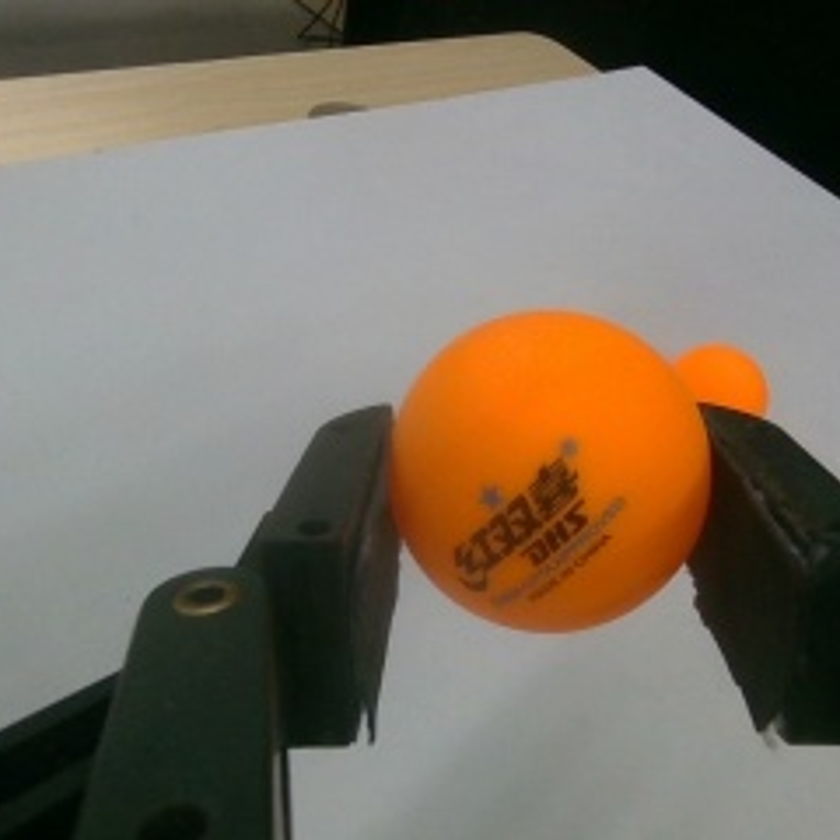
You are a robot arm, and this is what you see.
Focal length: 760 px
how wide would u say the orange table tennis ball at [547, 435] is Approx. 3.3 centimetres.
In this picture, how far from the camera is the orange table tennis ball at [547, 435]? Approx. 6.9 centimetres.
